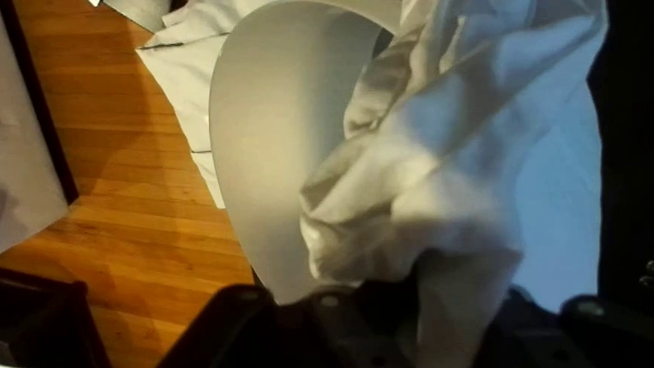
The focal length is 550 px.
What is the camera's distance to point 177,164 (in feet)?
5.85

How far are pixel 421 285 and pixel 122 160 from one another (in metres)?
1.89

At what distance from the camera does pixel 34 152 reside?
6.178ft

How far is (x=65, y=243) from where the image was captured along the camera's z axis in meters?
2.20

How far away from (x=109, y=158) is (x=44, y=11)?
0.49 meters

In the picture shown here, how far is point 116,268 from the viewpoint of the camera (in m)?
2.14

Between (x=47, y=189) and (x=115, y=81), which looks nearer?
(x=115, y=81)

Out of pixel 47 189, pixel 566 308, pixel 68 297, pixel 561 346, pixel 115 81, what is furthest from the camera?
pixel 68 297

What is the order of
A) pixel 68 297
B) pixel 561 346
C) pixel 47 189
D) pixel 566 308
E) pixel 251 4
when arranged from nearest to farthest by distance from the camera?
pixel 561 346 → pixel 566 308 → pixel 251 4 → pixel 47 189 → pixel 68 297

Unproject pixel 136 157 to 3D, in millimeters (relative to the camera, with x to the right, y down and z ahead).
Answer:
(-637, -88, 1845)

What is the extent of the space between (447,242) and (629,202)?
0.59m

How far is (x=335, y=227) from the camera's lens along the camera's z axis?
0.467ft

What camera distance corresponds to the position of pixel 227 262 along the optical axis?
1.88 m

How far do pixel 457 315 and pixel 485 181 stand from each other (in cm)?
3.1

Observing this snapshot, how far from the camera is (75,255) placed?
2.21m

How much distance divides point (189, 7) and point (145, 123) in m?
1.14

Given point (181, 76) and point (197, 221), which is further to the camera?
point (197, 221)

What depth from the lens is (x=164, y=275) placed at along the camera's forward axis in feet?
6.71

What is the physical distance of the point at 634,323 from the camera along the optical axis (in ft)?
0.38

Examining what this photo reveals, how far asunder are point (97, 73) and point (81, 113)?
17.9cm

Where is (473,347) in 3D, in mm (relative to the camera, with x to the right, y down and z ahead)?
(31, 35, 116)

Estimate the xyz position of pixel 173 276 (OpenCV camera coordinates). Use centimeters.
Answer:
(-57.0, 34.3, 203.0)

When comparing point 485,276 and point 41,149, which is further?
point 41,149
